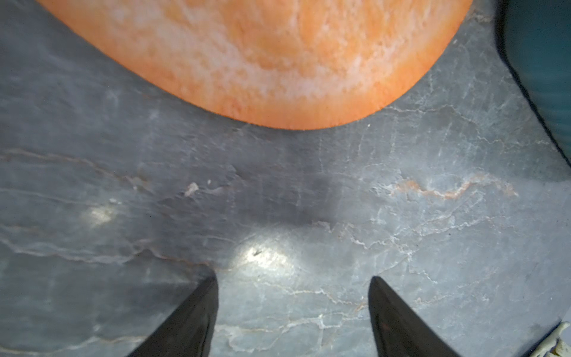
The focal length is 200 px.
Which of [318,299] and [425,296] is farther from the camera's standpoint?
[425,296]

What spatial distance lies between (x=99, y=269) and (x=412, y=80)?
0.165m

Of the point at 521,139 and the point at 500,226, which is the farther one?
the point at 500,226

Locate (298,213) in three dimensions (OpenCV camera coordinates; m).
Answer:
(0.006, 0.018, 0.105)

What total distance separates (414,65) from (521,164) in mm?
177

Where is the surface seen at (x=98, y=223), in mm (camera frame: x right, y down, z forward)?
(-70, 17, 74)

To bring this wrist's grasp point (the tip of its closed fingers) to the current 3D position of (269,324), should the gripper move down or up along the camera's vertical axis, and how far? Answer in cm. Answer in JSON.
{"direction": "down", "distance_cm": 3.0}

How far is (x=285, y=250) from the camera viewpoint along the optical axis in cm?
10.8

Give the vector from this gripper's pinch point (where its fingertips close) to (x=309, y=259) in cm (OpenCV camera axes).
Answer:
(1.3, -0.5, 2.1)

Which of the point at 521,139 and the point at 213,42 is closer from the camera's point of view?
the point at 213,42

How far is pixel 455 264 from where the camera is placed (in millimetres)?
182

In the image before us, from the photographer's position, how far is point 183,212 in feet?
0.275

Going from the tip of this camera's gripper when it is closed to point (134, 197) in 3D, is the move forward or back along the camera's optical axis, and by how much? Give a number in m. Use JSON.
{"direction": "back", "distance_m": 0.019}

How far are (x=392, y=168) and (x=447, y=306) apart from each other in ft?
0.568

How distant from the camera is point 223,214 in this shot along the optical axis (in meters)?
0.091

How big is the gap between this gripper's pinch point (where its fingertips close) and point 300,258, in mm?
21

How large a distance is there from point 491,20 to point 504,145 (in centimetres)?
9.5

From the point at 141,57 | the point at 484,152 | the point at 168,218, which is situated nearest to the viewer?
the point at 141,57

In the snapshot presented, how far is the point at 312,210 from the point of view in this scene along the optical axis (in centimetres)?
10.8

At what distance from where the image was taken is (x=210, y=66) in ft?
0.224

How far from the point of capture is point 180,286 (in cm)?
9.1

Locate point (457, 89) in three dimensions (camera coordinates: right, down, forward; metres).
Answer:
(0.109, -0.052, 0.128)

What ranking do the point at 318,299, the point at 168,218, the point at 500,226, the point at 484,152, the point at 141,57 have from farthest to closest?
the point at 500,226 > the point at 484,152 > the point at 318,299 > the point at 168,218 > the point at 141,57

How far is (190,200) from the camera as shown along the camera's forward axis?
84 millimetres

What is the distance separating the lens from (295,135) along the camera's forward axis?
0.095m

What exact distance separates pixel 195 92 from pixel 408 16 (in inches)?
3.95
